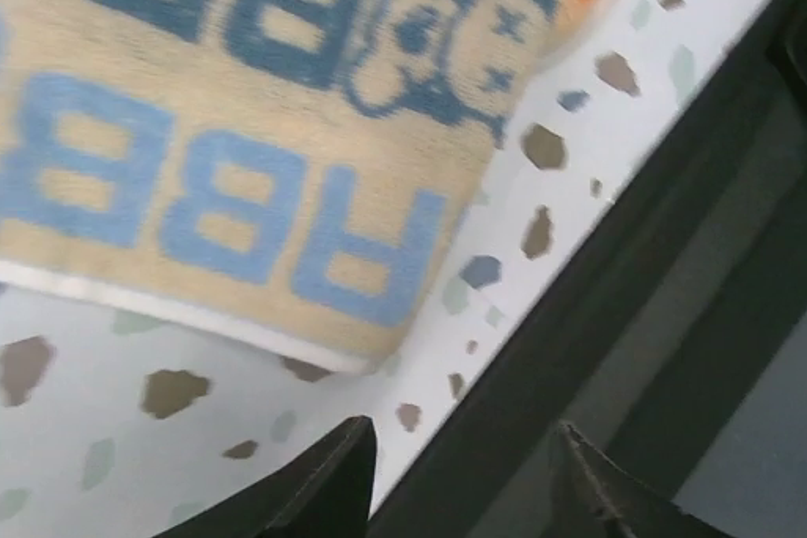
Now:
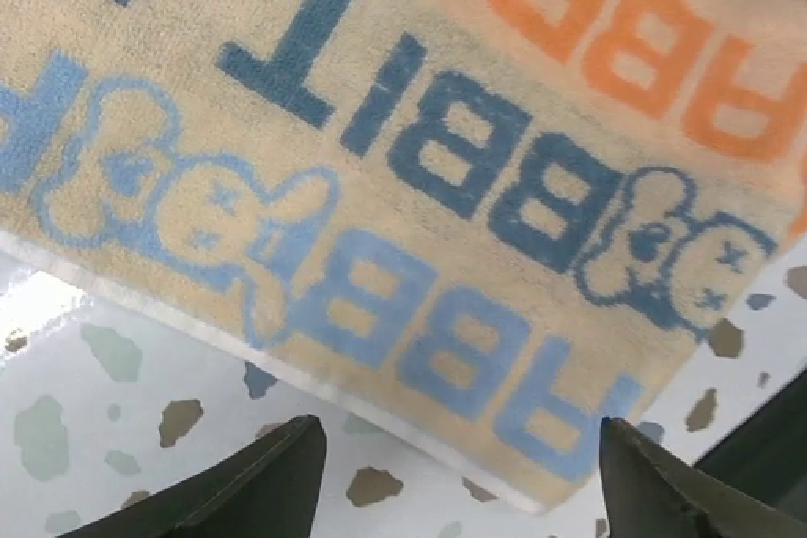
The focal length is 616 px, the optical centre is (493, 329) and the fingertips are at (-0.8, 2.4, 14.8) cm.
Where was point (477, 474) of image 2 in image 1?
[292, 348]
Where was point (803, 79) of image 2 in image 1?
out of view
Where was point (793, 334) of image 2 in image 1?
[617, 133]
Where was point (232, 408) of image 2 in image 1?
out of view
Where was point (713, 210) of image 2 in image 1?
out of view
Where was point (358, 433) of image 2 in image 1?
[136, 332]
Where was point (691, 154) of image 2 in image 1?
out of view
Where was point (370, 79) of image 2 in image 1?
out of view
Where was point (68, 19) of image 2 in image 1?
out of view
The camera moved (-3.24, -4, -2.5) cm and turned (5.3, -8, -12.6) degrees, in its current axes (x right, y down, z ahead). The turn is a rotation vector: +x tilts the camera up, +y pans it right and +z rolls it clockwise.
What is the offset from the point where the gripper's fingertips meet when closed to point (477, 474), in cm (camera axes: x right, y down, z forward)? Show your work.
In image 1: (292, 348)
Lens distortion: small
With the camera's turn undone = (292, 348) rotated by (-5.3, 8, 12.6) degrees = (377, 369)
Shift in y = 369 − 474 = -105 px
Pixels from centre = 369 − 329 = 40 px
Depth = (focal length × move down − pixels from centre × move ahead) / shift = (616 × (-4) − 40 × (-2.5)) / (-105) = (-2464 − (-100)) / (-105) = -2364 / (-105) = 22.5 cm
Right of the camera = (x − centre x) × depth / focal length = (477 − 493) × 22.5 / 616 = -0.6 cm
Down from the camera = (y − centre y) × depth / focal length = (474 − 329) × 22.5 / 616 = 5.3 cm
Offset = (right, down, depth) − fingertips = (-0.6, 5.3, 22.5) − (-0.8, 2.4, 14.8) = (0.2, 2.9, 7.7) cm
Between the fingers? no
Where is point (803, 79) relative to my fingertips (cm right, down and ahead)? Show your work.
In image 1: out of view, so can't triangulate
Depth by eye ≈ 22.8 cm
Right of the camera ≈ 11.6 cm
Down from the camera ≈ -9.4 cm
Offset = (right, down, depth) − fingertips = (11.6, -9.4, 22.8) − (-0.8, 2.4, 14.8) = (12.4, -11.8, 8.0) cm
Between the fingers? no
